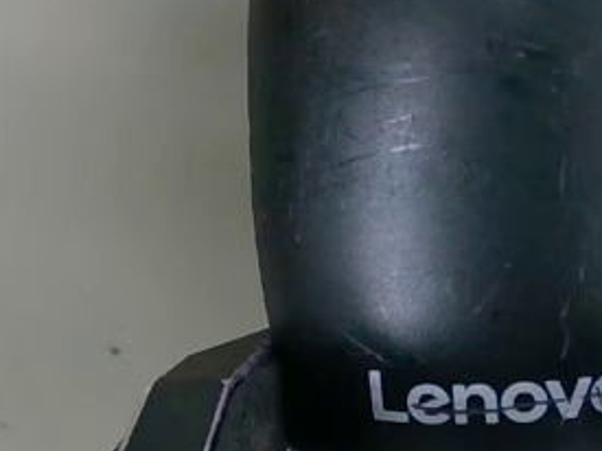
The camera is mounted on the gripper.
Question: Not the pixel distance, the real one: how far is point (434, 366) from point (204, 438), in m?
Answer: 0.022 m.

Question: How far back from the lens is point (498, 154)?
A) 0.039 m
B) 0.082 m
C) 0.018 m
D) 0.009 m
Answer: B) 0.082 m

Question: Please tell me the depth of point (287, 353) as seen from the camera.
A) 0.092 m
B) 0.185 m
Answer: A) 0.092 m

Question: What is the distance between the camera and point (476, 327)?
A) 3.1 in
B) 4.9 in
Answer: A) 3.1 in

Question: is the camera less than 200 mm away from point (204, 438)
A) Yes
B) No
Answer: A) Yes

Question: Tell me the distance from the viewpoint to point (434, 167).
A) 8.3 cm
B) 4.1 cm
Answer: A) 8.3 cm

